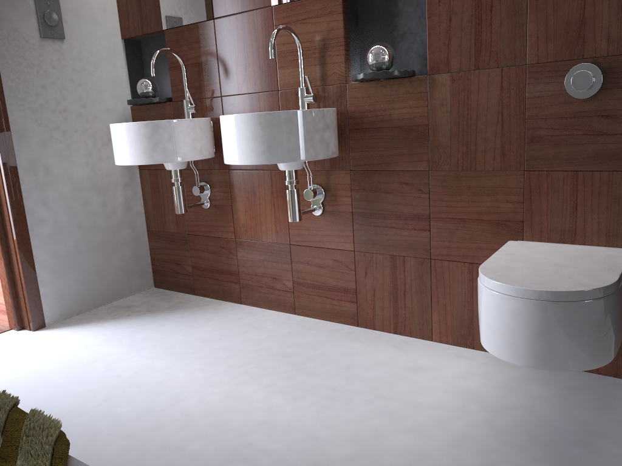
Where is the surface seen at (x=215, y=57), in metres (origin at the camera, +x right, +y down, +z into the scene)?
(-0.41, -0.75, 2.31)

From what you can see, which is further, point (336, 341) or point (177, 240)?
point (177, 240)

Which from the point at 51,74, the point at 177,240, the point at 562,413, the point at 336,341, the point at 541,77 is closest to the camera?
the point at 562,413

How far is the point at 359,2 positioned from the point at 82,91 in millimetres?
1337

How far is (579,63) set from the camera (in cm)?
153

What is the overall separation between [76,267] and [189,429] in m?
1.30

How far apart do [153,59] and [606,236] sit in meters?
1.80

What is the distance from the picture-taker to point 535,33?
5.18 feet

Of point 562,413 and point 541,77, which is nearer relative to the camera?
point 562,413

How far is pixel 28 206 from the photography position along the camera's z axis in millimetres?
2311

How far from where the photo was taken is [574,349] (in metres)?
1.21

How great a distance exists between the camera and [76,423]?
63.0 inches

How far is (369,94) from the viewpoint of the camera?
1931 millimetres

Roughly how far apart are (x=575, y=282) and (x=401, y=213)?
2.63 feet

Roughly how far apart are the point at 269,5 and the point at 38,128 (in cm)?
113

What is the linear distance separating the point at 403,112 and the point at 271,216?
752mm

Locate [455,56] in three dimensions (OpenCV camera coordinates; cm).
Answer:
(46, -57, 173)

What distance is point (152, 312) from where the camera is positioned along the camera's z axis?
251cm

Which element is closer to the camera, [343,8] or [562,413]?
[562,413]

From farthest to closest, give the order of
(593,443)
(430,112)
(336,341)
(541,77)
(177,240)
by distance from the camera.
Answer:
1. (177,240)
2. (336,341)
3. (430,112)
4. (541,77)
5. (593,443)

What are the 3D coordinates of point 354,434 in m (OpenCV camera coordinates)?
(0.12, 0.54, 1.45)

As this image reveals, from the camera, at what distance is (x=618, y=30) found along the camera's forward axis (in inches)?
57.5

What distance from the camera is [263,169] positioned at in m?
2.28
